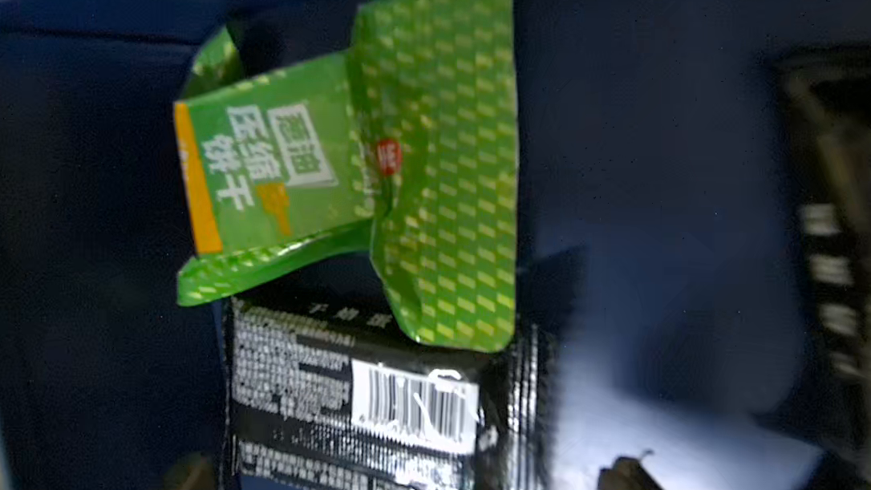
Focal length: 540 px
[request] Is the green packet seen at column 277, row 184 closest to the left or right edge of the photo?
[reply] left
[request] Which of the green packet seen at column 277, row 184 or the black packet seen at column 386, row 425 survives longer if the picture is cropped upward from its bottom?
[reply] the green packet
